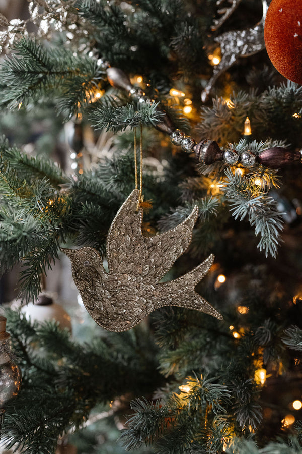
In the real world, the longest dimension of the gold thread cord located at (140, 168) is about 75 mm.
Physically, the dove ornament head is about 41 mm in length.
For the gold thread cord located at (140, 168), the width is 1 mm.
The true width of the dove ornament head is 29 mm.
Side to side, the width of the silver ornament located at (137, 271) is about 119 mm.
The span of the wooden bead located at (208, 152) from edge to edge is 20 mm.
